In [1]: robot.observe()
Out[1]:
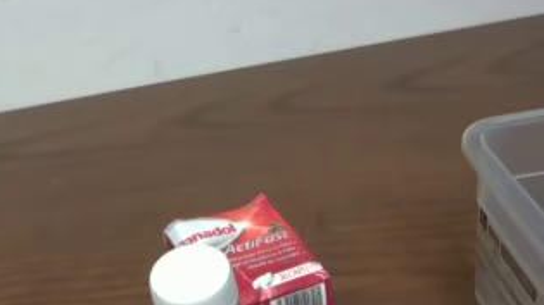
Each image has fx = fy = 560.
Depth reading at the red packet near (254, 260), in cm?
30.4
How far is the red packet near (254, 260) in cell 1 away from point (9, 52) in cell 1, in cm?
41.3
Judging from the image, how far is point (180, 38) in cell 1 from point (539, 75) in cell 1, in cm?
33.5
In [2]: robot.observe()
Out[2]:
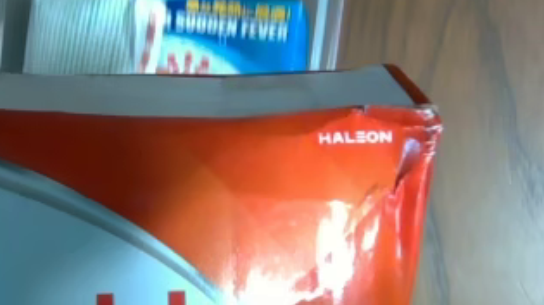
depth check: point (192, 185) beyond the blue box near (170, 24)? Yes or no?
no
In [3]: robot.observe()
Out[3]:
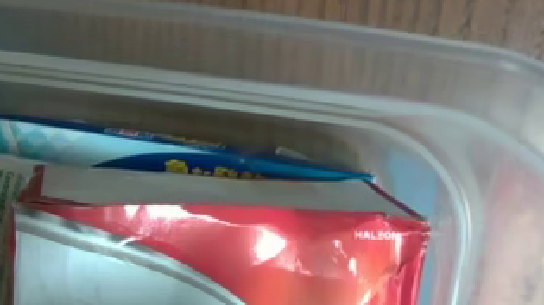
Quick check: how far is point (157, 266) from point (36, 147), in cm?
4.5
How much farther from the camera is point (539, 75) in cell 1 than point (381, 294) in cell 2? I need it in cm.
44.7
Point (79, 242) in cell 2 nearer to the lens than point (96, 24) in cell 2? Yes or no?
yes
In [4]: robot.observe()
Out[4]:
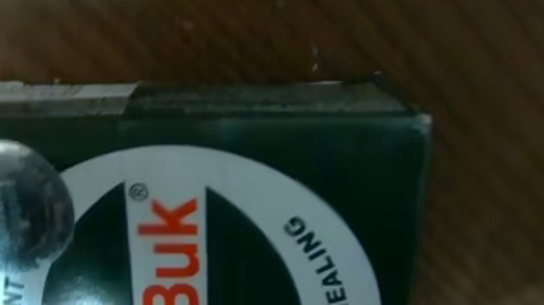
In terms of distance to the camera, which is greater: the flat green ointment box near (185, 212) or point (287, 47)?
point (287, 47)
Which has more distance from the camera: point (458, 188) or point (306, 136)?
point (458, 188)
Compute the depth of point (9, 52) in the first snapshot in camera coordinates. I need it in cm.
56.9
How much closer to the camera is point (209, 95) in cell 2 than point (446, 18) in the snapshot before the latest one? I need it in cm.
8.1
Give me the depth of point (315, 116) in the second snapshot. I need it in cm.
7.3
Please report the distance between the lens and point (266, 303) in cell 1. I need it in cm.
29.0
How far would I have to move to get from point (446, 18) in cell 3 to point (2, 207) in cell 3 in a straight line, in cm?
12.0
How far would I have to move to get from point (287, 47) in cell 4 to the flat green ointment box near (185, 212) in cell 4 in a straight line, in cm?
3.5
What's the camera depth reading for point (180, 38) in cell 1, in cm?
58.8
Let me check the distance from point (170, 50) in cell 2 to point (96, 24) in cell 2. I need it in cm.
3.1
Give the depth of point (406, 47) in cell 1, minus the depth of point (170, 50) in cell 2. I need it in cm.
39.2
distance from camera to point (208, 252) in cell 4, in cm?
7.0
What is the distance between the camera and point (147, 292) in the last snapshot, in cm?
7.1
